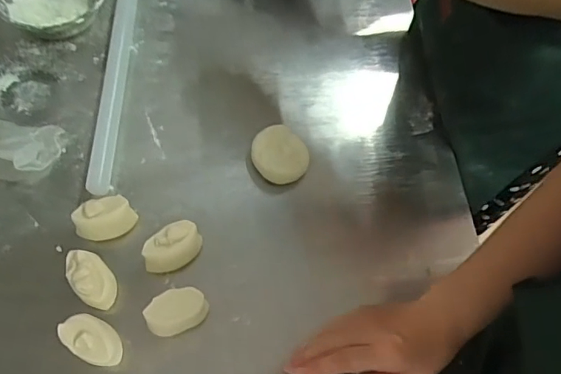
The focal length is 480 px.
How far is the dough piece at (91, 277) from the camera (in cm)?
51.3
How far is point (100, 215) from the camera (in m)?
0.524
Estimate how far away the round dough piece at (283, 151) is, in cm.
59.1
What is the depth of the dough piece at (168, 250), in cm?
53.4
